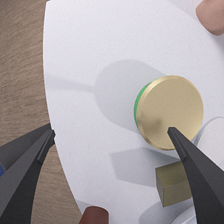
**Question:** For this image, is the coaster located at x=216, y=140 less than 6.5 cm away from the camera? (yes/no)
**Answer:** No

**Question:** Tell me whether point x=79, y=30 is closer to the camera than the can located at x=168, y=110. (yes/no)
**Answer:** No

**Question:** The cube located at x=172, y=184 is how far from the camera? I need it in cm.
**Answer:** About 12.0 cm from the camera.

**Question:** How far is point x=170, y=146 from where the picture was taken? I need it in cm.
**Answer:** Depth: 12.2 cm.

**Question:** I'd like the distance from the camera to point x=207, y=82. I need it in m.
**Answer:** 0.139 m, roughly.

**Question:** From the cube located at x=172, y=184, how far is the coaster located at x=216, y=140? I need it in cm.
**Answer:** Close to 11.1 cm.

